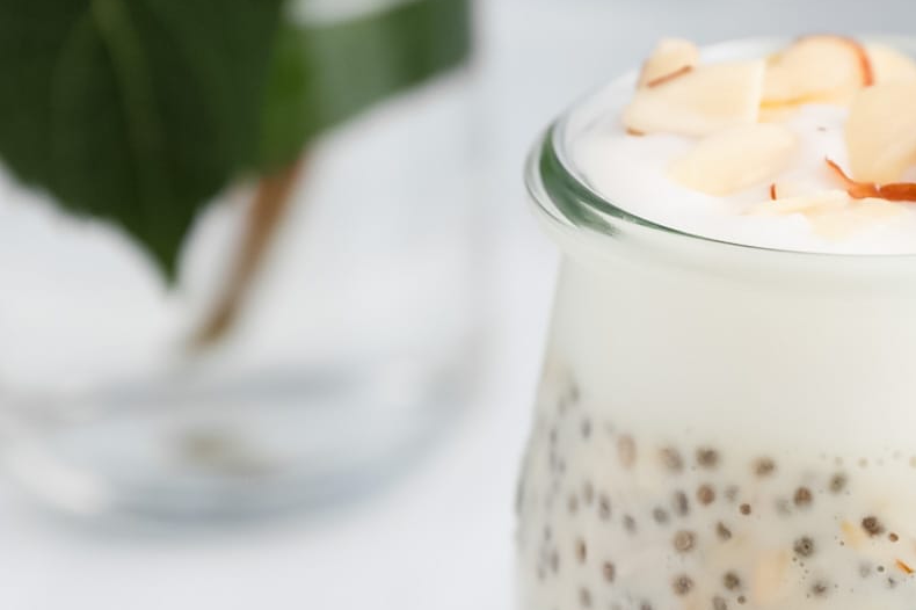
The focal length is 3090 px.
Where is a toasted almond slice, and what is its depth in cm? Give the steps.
Pixel: (697, 100)
Edge pixels: (623, 118), (762, 84)
Size in pixels = √((762 - 623)² + (118 - 84)²) = 143 px
Real size ≈ 1.5 cm
Distance from the camera = focal length · real size / size in pixels = 3090 · 1.5 / 143 = 32.4 cm
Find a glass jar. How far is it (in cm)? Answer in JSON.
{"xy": [856, 558], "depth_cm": 31.3}
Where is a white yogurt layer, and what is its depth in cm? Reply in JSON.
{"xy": [823, 142], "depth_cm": 33.2}
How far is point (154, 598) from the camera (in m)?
0.455
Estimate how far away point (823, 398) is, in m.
0.312
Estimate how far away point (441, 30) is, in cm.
47.2
